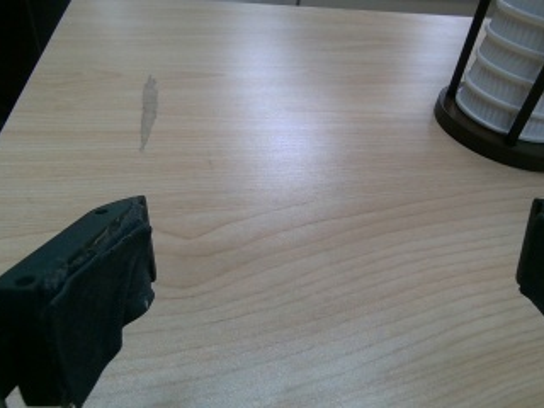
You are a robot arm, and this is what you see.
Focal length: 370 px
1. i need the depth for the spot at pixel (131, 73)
27.4 centimetres from the camera.
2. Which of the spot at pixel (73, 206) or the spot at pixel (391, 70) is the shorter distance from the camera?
The spot at pixel (73, 206), it seems.
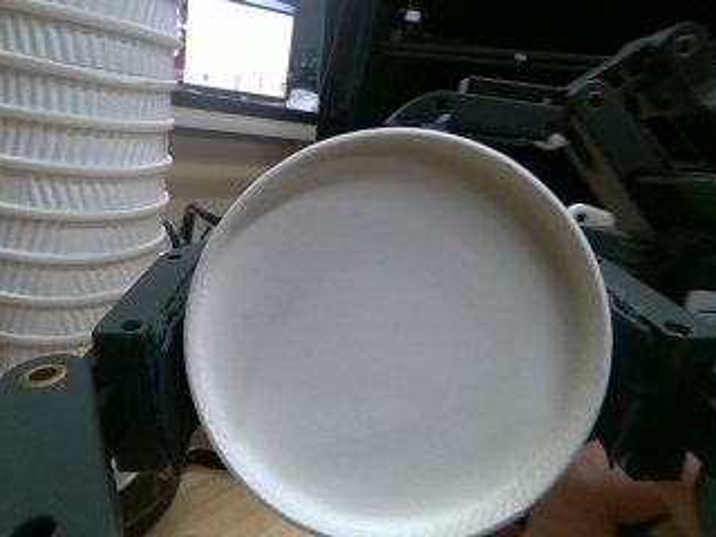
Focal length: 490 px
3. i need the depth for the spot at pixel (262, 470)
7.9 centimetres from the camera.
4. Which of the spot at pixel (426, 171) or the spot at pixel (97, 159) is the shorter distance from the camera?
The spot at pixel (426, 171), it seems.
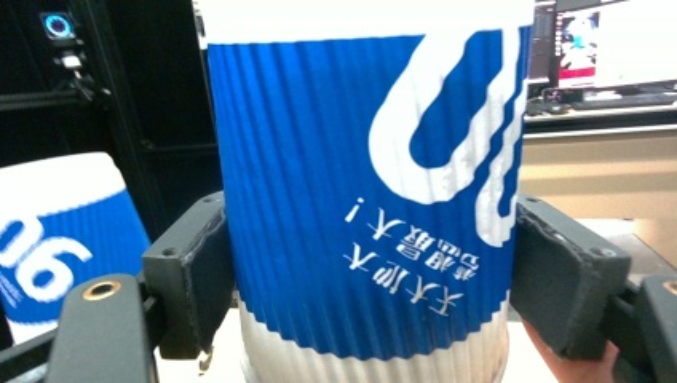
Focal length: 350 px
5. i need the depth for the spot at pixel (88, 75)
115.2 centimetres from the camera.
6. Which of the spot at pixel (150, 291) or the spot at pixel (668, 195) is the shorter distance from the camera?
The spot at pixel (150, 291), it seems.
